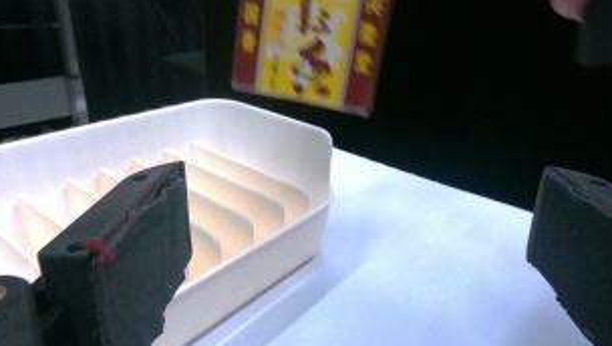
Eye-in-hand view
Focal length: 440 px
<question>Give the range difference of pixel (373, 332) relative to pixel (307, 51).</question>
<answer>9.4 cm</answer>
<question>Give the range difference of pixel (105, 109) relative to pixel (107, 204).</question>
<answer>220.9 cm</answer>
<question>Give the range difference of pixel (113, 47) relative to pixel (409, 178).</question>
<answer>172.1 cm</answer>
<question>If I'm looking through this camera, how far away is pixel (125, 89)?</question>
<answer>232.1 cm</answer>
<question>Any idea how far pixel (409, 178) is from pixel (125, 89)?</question>
<answer>217.1 cm</answer>
